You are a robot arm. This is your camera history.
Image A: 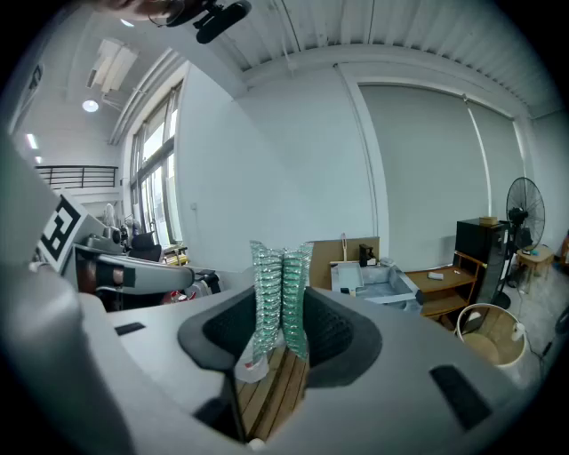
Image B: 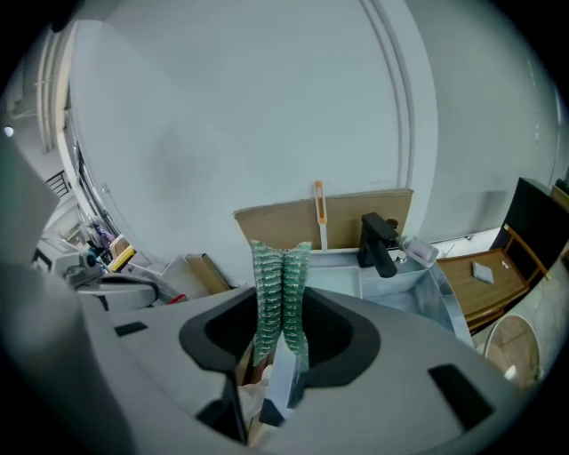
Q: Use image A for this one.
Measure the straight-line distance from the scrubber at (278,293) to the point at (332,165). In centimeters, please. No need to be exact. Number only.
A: 114
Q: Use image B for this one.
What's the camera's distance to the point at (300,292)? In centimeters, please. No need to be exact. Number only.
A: 9
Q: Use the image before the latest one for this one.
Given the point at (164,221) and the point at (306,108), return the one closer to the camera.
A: point at (306,108)
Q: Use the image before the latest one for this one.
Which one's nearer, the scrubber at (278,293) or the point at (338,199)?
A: scrubber at (278,293)
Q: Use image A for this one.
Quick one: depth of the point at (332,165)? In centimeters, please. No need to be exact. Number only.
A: 102
